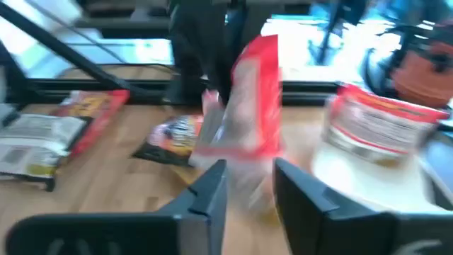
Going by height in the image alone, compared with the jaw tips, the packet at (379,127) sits higher.
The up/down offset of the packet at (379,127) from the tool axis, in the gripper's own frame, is 6.4 cm down.
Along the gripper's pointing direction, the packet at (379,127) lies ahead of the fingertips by 22.5 cm.
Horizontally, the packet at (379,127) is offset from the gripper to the right.
